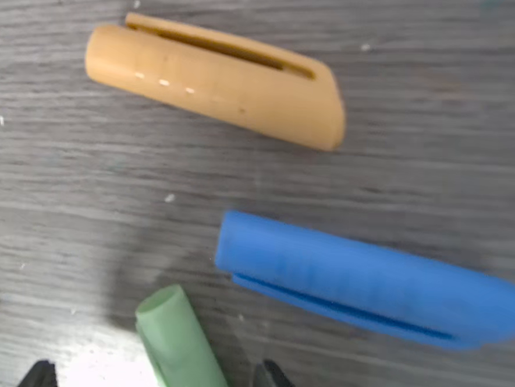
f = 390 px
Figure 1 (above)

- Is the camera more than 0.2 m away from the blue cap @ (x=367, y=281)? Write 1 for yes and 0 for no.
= 0
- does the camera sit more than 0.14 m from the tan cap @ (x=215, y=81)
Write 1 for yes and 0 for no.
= 0
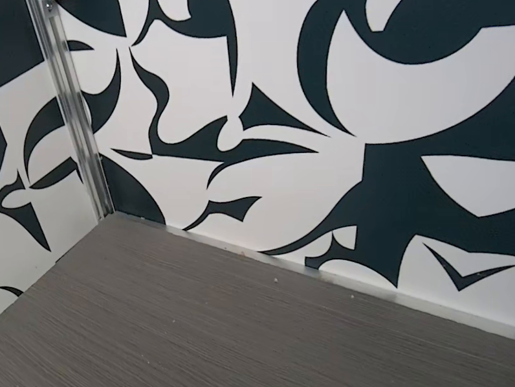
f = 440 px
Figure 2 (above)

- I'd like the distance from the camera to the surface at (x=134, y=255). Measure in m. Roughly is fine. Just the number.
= 0.73
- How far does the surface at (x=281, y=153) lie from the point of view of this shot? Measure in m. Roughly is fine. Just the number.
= 0.65
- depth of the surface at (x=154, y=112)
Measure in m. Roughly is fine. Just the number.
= 0.71
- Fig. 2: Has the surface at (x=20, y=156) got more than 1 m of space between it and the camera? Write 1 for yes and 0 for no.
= 0
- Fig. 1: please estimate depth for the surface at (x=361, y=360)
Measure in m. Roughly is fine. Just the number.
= 0.10
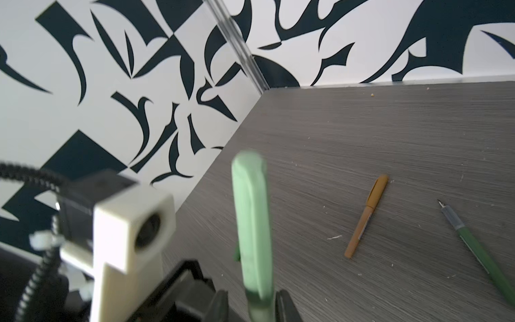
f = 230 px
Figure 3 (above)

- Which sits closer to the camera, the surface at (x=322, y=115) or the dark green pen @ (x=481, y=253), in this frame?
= dark green pen @ (x=481, y=253)
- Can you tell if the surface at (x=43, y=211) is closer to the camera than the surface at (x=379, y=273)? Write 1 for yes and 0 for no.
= 0
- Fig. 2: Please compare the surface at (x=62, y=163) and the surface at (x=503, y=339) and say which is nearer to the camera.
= surface at (x=503, y=339)
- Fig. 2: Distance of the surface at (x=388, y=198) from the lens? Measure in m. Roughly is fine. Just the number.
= 0.61
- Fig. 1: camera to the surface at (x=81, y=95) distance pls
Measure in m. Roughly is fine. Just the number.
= 0.10
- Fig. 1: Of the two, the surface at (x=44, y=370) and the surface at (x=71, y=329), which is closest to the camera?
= surface at (x=44, y=370)
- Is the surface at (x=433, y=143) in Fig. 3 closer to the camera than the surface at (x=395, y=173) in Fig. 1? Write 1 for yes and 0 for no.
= 0
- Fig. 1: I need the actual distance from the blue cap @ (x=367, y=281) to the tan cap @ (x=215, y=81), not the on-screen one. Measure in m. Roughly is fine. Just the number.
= 0.05
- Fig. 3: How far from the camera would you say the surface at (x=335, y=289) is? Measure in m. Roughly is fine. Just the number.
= 0.31
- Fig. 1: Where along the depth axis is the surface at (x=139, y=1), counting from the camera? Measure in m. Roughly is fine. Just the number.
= 0.09
